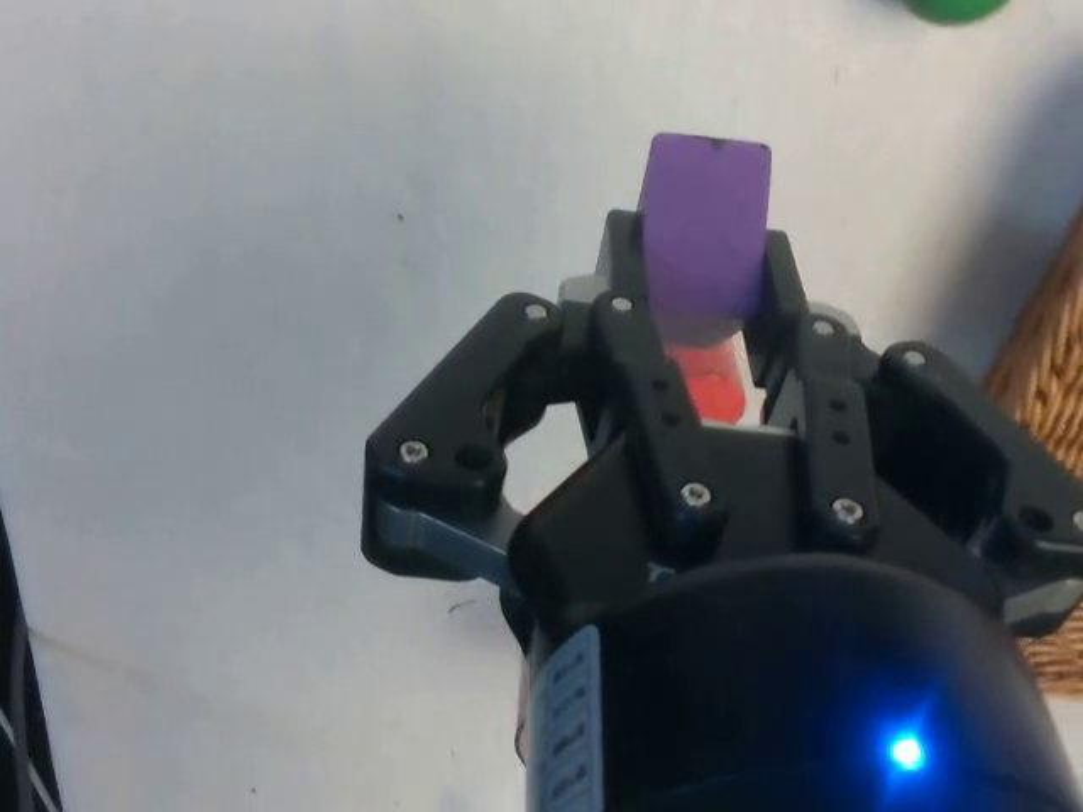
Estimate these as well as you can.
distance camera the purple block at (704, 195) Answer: 8.5 inches
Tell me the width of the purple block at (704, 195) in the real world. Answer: 1.0 inches
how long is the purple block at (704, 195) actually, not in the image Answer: 1.5 inches
